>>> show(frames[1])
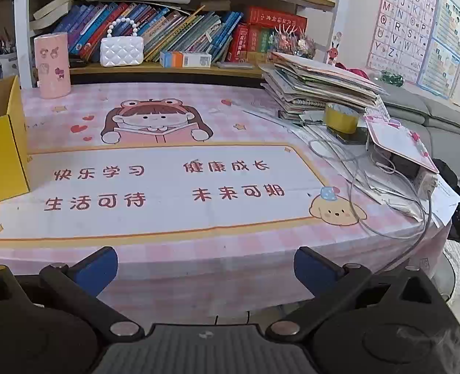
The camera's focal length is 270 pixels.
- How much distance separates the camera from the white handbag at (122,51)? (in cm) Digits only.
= 66
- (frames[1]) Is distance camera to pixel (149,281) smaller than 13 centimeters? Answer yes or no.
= No.
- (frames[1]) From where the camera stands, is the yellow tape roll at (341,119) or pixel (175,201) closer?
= pixel (175,201)
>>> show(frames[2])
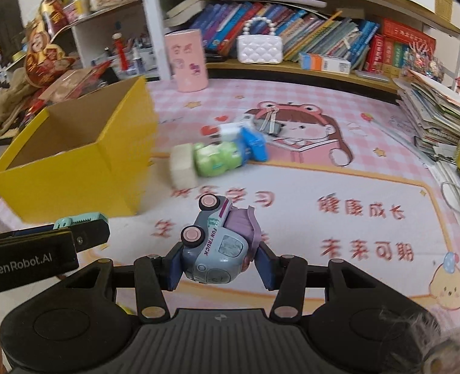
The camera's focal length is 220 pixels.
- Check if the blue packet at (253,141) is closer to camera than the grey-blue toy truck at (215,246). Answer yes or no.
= No.
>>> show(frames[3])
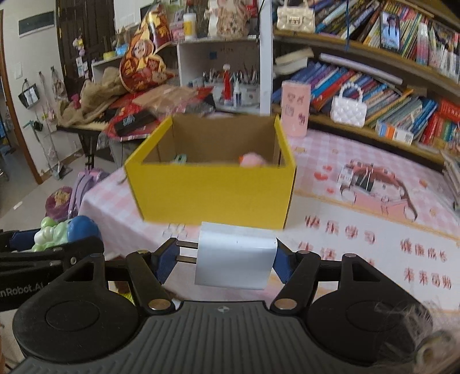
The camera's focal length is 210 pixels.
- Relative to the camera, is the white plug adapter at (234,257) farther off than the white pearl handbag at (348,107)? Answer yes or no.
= No.
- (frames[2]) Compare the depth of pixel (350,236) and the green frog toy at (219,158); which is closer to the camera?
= pixel (350,236)
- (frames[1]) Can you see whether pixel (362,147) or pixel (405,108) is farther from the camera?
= pixel (405,108)
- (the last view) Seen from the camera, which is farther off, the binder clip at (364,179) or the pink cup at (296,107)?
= pink cup
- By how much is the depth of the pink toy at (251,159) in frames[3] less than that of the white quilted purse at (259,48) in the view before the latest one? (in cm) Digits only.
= 12
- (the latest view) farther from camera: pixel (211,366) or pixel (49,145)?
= pixel (49,145)
